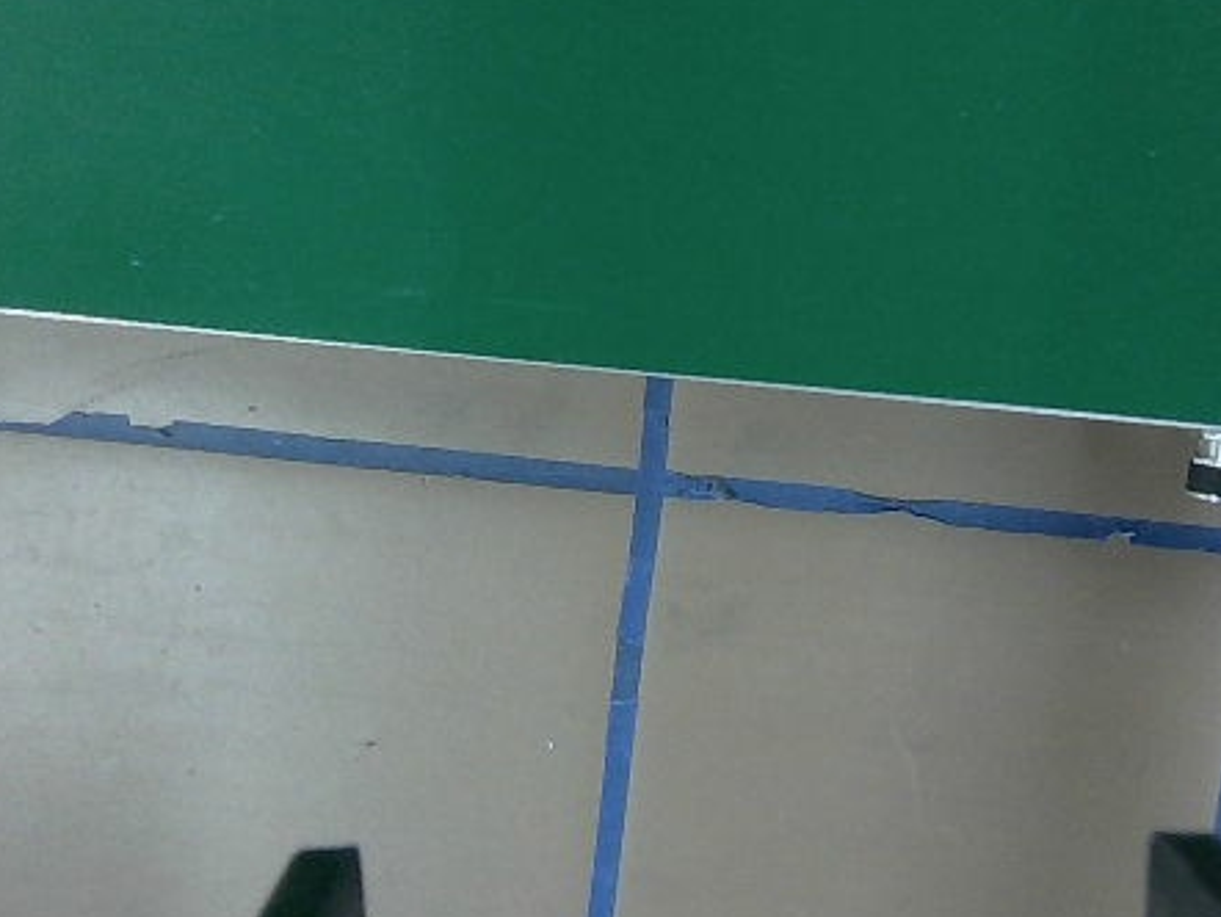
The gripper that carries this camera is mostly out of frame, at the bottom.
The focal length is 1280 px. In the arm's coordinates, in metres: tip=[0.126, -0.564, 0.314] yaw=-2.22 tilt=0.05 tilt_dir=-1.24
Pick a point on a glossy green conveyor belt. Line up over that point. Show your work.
Glossy green conveyor belt: at (103, 64)
Spot straight below the gripper: (667, 515)
Gap right in the image ~ -0.168 m
Gap up in the image ~ 0.150 m
Image right, in the arm's axes = (cos(yaw), sin(yaw)) = (cos(-2.22), sin(-2.22)) = (-0.605, -0.797)
Image up, in the arm's axes = (-sin(yaw), cos(yaw)) = (0.797, -0.605)
Move = gap right * image right + gap up * image up = -0.168 * (-0.605, -0.797) + 0.150 * (0.797, -0.605) = (0.221, 0.043) m
Goal = tip + move = (0.126, -0.564) + (0.221, 0.043) = (0.347, -0.521) m
Length of the move = sqrt(0.221**2 + 0.043**2) = 0.225 m
Already lined up (within 0.02 m)? 0.225 >= 0.02, so no
